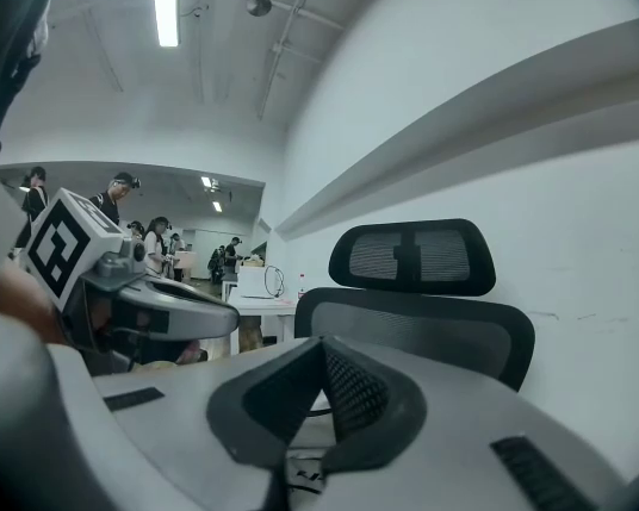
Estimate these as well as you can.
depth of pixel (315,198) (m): 1.1
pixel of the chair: (422,319)
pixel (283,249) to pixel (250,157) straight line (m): 1.3
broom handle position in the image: Not in the image.
